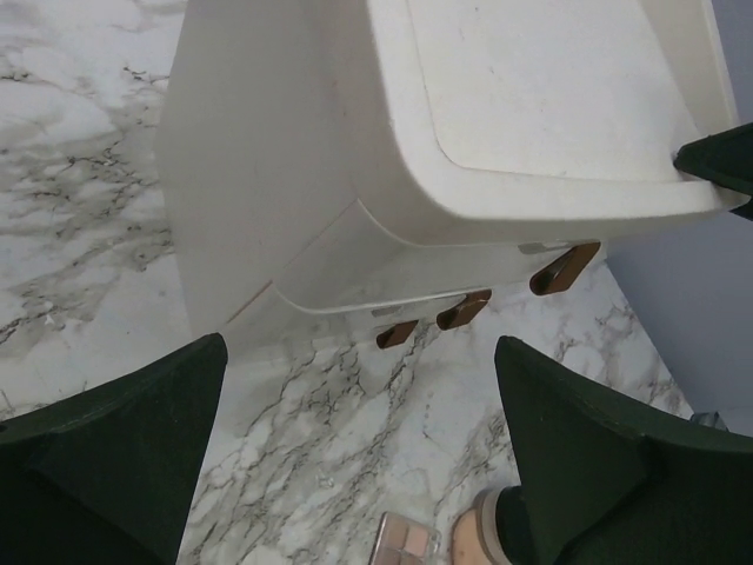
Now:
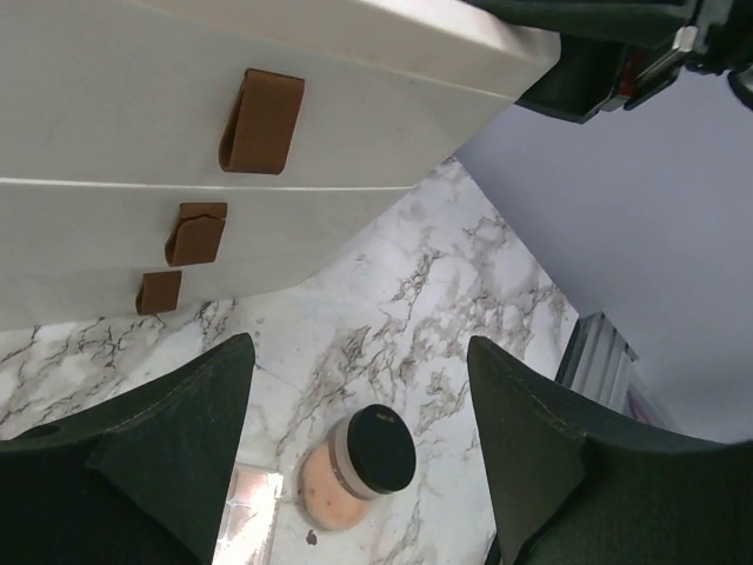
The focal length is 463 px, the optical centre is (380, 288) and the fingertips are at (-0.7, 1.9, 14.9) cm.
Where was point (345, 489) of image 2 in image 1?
[487, 557]
